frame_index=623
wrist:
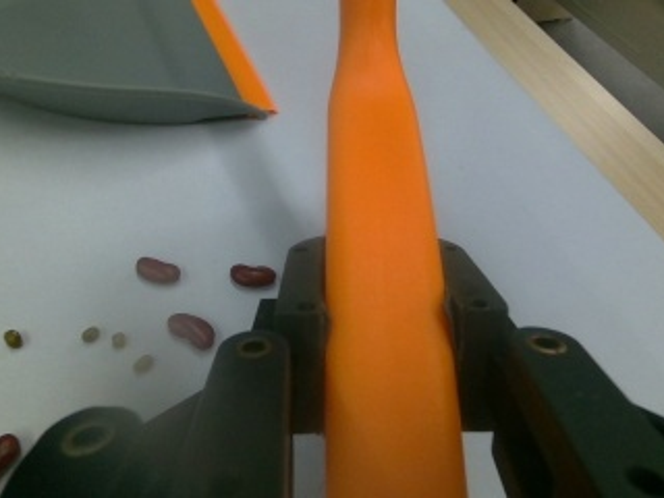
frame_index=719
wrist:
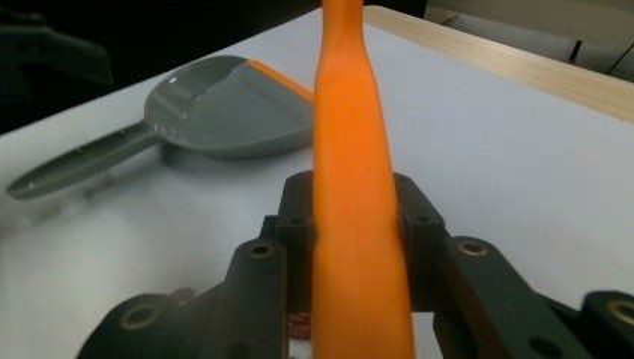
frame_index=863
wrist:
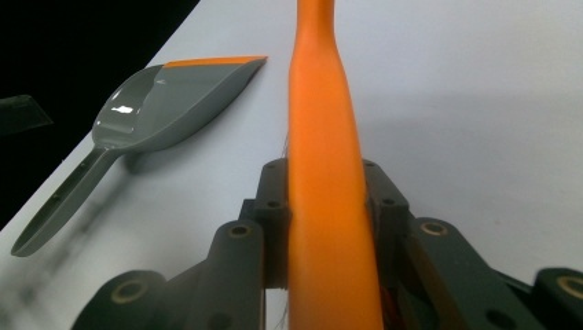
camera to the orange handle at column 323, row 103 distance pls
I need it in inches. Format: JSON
{"value_in": 3.4}
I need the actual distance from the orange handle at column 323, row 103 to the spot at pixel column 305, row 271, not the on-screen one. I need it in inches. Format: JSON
{"value_in": 1.8}
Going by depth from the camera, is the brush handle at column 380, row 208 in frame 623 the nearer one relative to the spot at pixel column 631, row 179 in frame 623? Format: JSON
{"value": true}
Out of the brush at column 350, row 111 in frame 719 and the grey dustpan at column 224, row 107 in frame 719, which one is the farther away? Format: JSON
{"value": "grey dustpan"}
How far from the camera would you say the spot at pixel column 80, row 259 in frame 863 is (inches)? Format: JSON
{"value_in": 10.1}
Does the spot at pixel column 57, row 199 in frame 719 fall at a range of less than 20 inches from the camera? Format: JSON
{"value": true}
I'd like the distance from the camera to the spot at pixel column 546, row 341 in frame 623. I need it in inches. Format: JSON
{"value_in": 2.8}
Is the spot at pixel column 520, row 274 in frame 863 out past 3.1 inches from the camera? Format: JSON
{"value": true}
